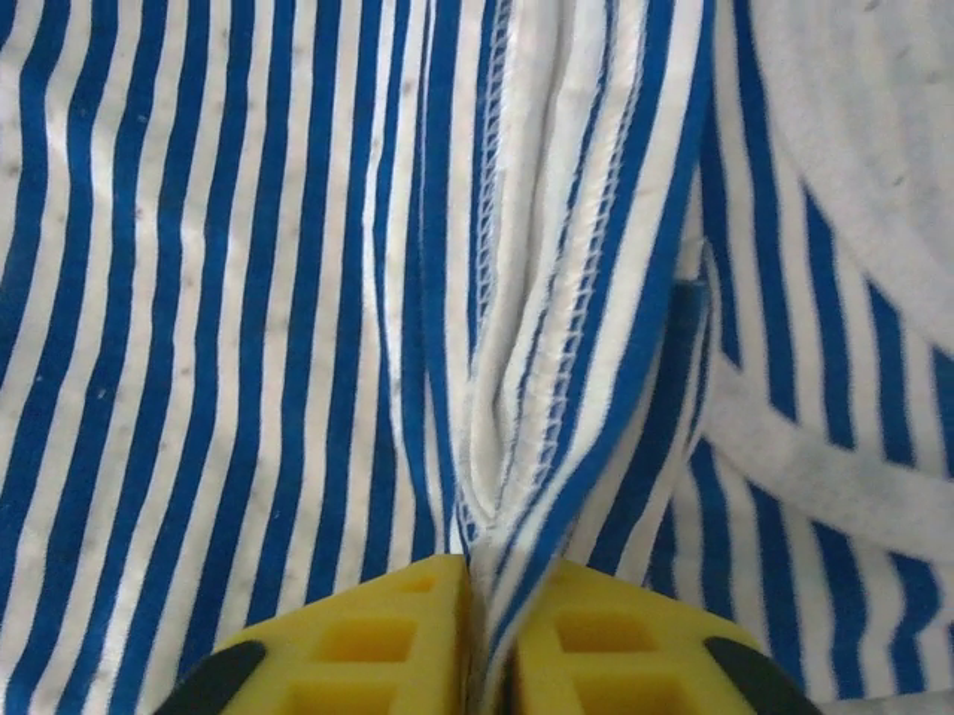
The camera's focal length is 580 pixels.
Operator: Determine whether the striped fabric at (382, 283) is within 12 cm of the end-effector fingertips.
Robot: yes
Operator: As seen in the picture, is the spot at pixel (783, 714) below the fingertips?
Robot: yes
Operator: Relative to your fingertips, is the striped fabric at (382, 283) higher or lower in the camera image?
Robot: higher
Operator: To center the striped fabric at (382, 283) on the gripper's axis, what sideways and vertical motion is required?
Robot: left: 2.1 cm; up: 3.5 cm
